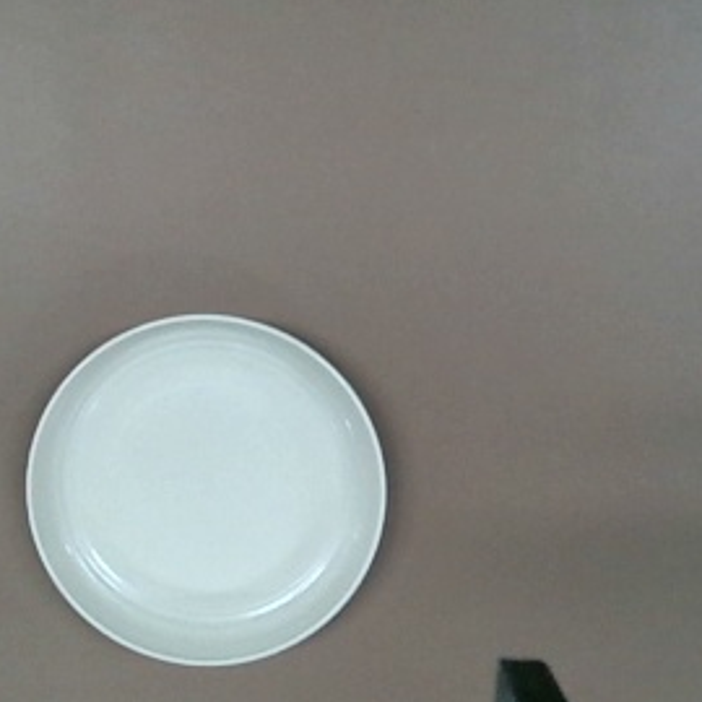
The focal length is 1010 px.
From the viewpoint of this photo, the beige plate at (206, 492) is 22.6 inches away.
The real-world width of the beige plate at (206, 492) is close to 7.8 inches.
